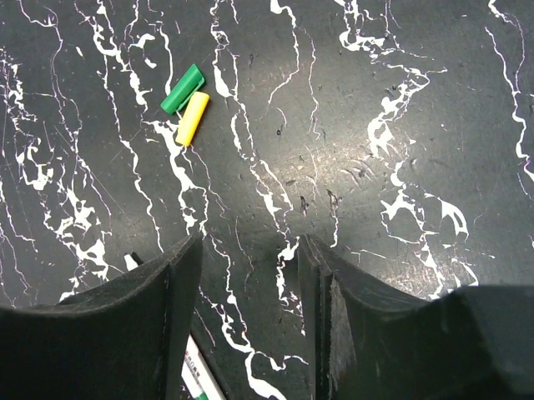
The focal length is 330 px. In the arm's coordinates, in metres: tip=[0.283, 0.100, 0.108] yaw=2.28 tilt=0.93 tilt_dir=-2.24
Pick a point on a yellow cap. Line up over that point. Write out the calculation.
Yellow cap: pixel (197, 104)
Where the gripper would land: (285, 229)
Error right in the picture ≈ -0.065 m
Error up in the picture ≈ 0.093 m
Picture right, in the arm's axes = (cos(yaw), sin(yaw)) = (cos(2.28), sin(2.28)) = (-0.651, 0.759)
Picture up, in the arm's axes = (-sin(yaw), cos(yaw)) = (-0.759, -0.651)
Move = error right × picture right + error up × picture up = -0.065 × (-0.651, 0.759) + 0.093 × (-0.759, -0.651) = (-0.028, -0.110) m
New position = tip + move = (0.283, 0.100) + (-0.028, -0.110) = (0.255, -0.010) m
Distance to move = √((-0.028)² + (-0.110)²) = 0.114 m
Lined up already (within 0.02 m)? 0.114 ≥ 0.02, so no
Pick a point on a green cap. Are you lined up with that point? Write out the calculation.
Green cap: pixel (192, 81)
Where the gripper would land: (285, 229)
Error right in the picture ≈ -0.069 m
Error up in the picture ≈ 0.112 m
Picture right, in the arm's axes = (cos(yaw), sin(yaw)) = (cos(2.28), sin(2.28)) = (-0.651, 0.759)
Picture up, in the arm's axes = (-sin(yaw), cos(yaw)) = (-0.759, -0.651)
Move = error right × picture right + error up × picture up = -0.069 × (-0.651, 0.759) + 0.112 × (-0.759, -0.651) = (-0.040, -0.125) m
New position = tip + move = (0.283, 0.100) + (-0.040, -0.125) = (0.243, -0.025) m
Distance to move = √((-0.040)² + (-0.125)²) = 0.131 m
Lined up (within 0.02 m)? 0.131 ≥ 0.02, so no
